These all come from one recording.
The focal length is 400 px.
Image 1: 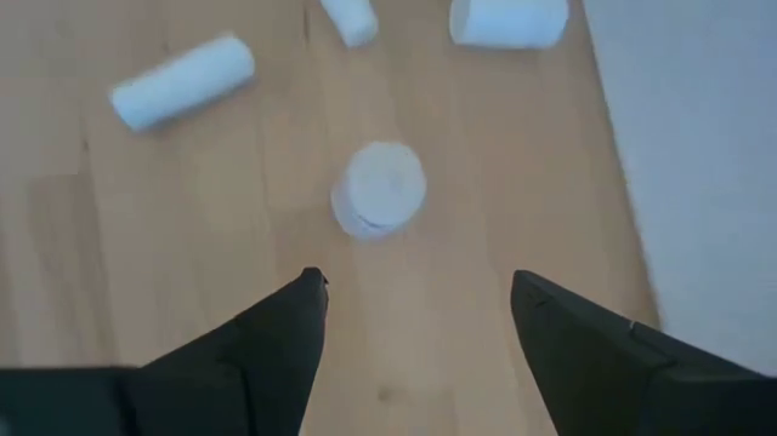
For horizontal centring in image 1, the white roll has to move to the right.
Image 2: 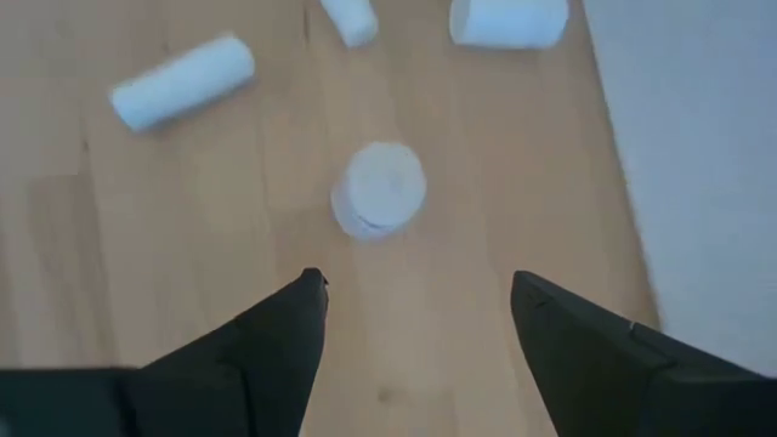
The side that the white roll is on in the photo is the left.
